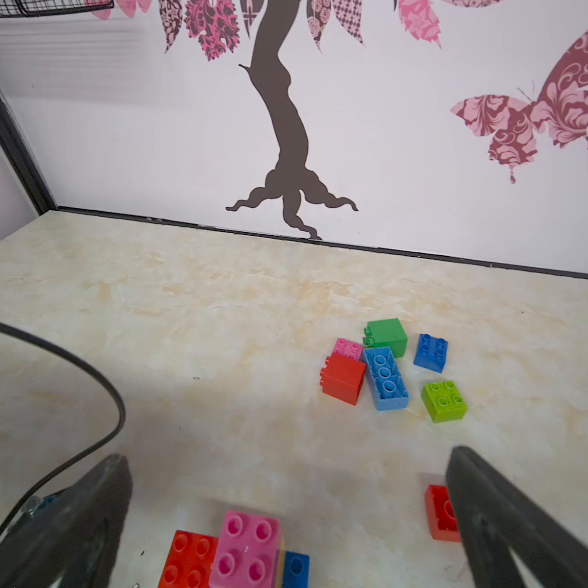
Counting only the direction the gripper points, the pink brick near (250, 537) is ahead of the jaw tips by 1.8 inches.
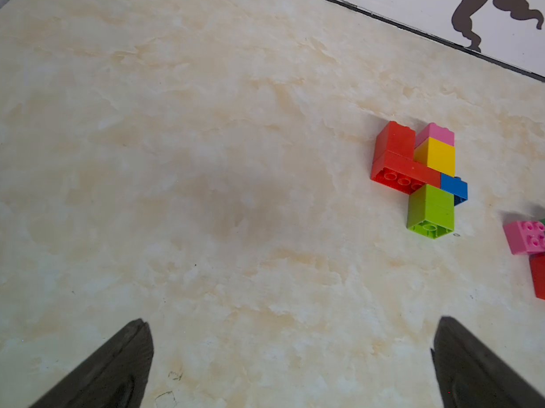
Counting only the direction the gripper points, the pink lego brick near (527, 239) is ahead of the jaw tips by 7.4 inches.
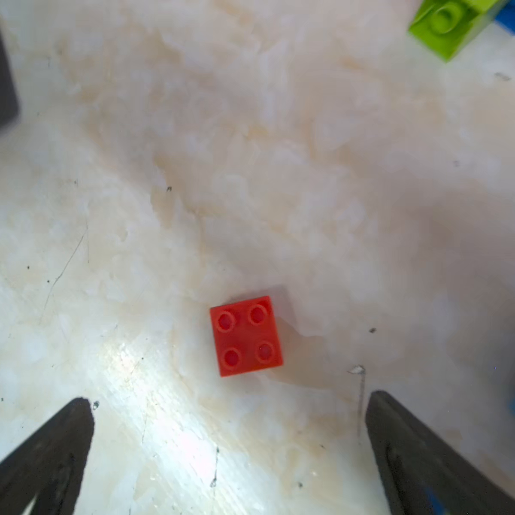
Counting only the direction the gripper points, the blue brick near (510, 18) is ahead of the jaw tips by 5.7 inches.
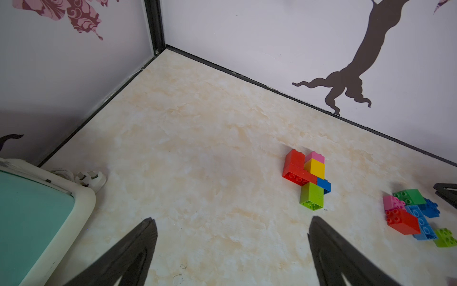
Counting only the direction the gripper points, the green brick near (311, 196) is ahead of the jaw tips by 6.8 inches.
